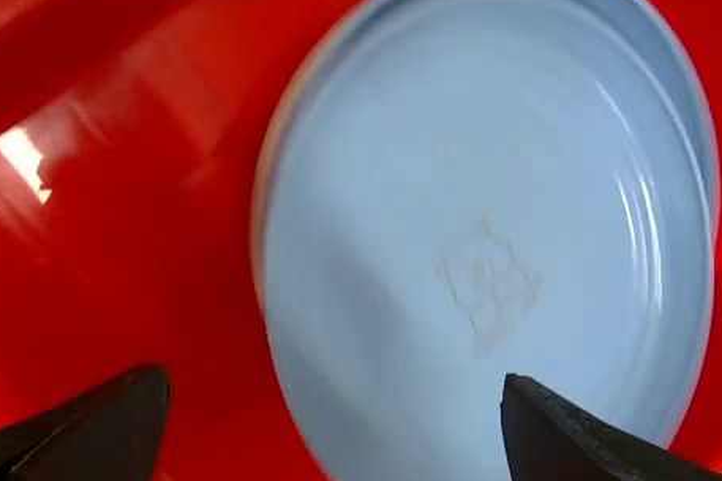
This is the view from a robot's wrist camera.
The approach depth from the fingertips to the blue plate at (482, 244) is about 95 millimetres.
The depth of the red bin at (89, 244) is 217 millimetres.
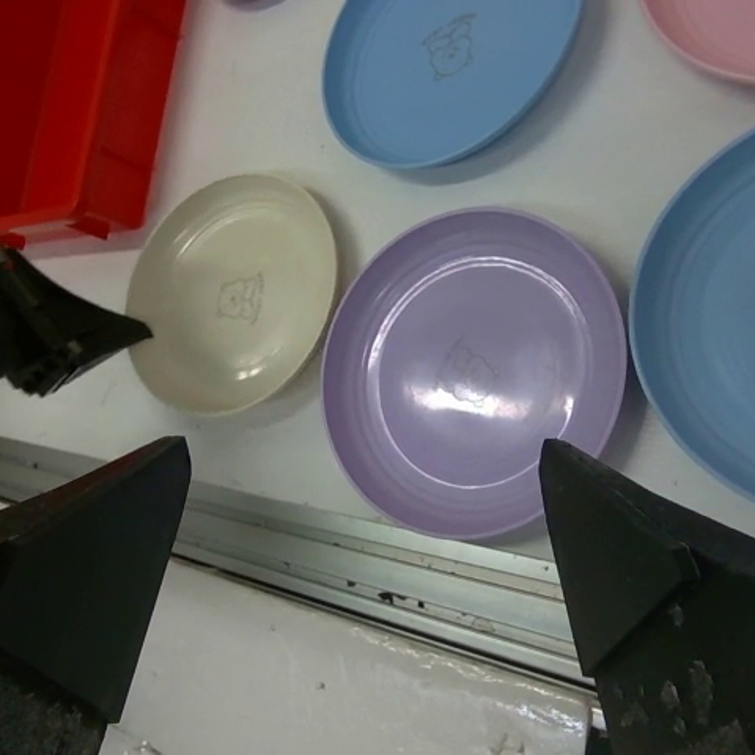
The approach depth from the fingertips to the metal rail at (342, 551) is about 97 millimetres.
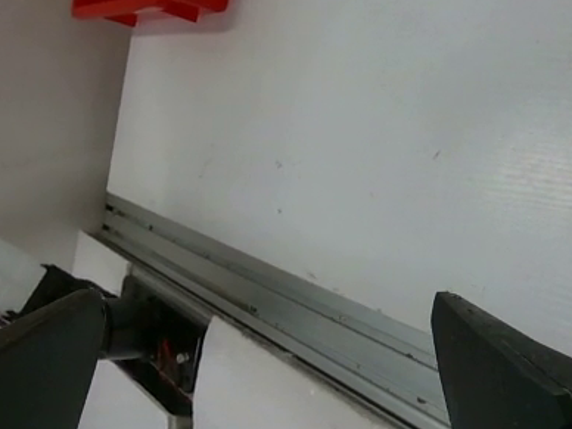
The approach depth from the fingertips to the metal rail at (289, 314) is about 167 millimetres.
